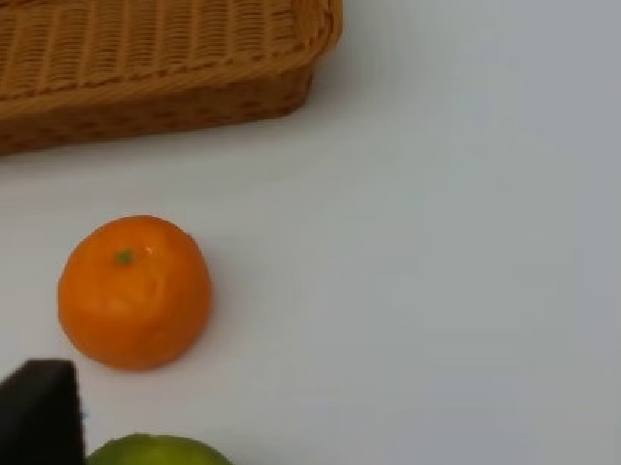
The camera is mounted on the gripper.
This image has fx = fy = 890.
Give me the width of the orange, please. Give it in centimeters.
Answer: 7.1 centimetres
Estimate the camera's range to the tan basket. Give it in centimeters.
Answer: 64.3 centimetres
